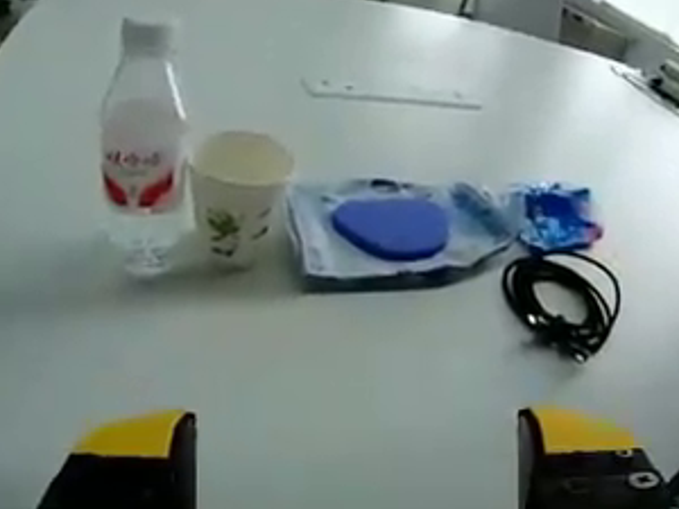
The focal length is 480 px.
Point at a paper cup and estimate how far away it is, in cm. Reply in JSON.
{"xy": [238, 197], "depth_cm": 29.5}
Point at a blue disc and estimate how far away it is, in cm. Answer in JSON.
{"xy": [390, 227], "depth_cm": 40.5}
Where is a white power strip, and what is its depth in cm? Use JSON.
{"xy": [394, 91], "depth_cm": 68.4}
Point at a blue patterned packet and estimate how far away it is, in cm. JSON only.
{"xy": [555, 213], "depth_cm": 49.6}
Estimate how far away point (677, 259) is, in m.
0.531
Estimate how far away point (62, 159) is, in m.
0.379
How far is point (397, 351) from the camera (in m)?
0.317
